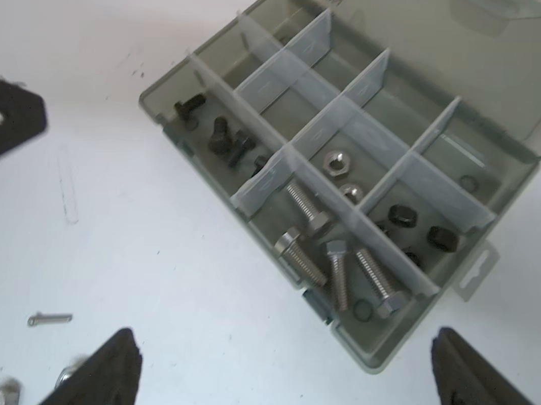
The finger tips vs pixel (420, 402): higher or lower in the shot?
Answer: Higher.
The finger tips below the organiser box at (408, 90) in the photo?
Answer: Yes.
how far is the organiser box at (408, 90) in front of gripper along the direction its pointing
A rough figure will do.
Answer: 26 cm.
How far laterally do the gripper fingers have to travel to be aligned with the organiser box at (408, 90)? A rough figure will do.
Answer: Right by 12 cm.
